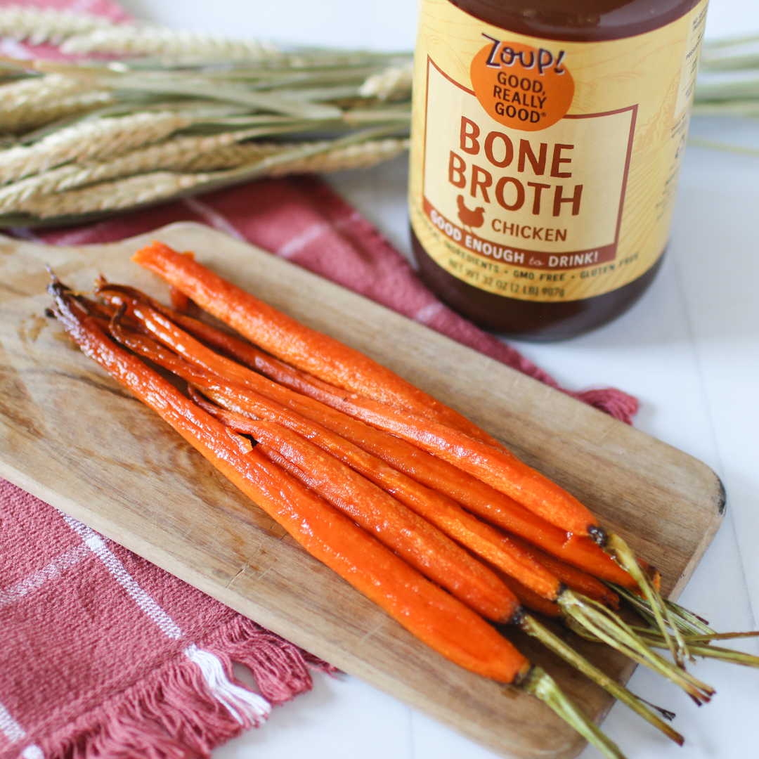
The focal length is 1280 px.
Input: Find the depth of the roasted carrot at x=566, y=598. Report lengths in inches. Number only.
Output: 14.5
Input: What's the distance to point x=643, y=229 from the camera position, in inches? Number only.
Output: 17.3
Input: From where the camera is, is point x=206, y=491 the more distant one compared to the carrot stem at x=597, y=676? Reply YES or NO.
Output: YES.
